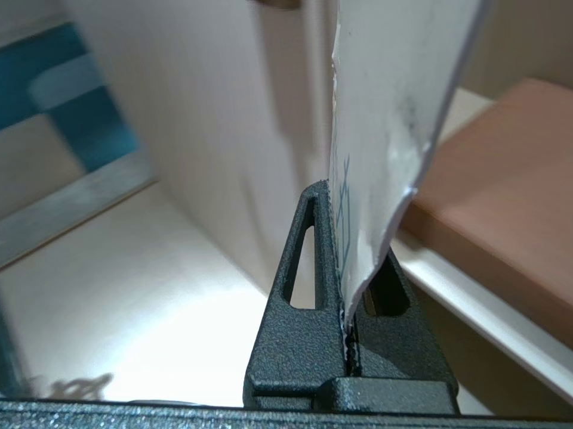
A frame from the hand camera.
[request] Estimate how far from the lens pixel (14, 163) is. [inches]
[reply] Pixel (14, 163) sits about 68.2 in away.
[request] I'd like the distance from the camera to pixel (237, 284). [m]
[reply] Maybe 1.157 m.
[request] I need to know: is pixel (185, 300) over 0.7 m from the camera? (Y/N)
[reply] Y.
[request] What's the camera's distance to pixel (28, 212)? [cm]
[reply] The depth is 148.2 cm.
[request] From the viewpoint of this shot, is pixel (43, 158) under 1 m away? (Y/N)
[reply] N.
